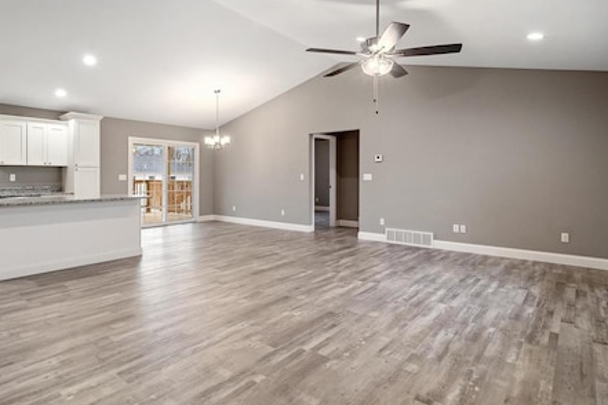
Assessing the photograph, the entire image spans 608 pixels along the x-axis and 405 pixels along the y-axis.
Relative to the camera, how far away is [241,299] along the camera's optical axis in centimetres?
384

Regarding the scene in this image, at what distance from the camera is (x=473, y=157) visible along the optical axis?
6250mm

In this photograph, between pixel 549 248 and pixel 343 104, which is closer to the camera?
pixel 549 248

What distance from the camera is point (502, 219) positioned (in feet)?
20.0

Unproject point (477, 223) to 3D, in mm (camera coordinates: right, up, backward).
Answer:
(2753, -321, -6291)

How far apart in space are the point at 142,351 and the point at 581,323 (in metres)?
3.64

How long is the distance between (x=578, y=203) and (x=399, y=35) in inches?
164

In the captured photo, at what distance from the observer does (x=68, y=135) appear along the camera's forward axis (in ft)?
22.3

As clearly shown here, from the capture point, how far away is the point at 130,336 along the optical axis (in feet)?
9.58

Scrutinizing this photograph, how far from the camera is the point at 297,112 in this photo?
8.36 metres

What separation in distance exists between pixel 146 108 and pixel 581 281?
781 cm

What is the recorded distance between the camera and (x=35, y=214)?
452cm

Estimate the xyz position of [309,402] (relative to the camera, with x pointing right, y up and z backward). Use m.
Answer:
(0.02, -1.10, -2.17)

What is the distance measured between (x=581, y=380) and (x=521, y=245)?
12.5 ft

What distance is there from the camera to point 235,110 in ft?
29.4

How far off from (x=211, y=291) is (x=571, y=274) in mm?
4545

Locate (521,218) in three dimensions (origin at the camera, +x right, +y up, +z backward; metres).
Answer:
(3.26, -0.22, -5.97)

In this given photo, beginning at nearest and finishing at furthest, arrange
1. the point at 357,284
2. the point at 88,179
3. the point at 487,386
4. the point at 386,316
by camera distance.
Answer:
the point at 487,386
the point at 386,316
the point at 357,284
the point at 88,179

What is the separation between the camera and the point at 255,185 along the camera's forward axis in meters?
9.22

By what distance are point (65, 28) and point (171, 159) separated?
4.85 m

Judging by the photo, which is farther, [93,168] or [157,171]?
[157,171]

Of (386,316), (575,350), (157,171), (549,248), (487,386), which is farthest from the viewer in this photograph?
(157,171)
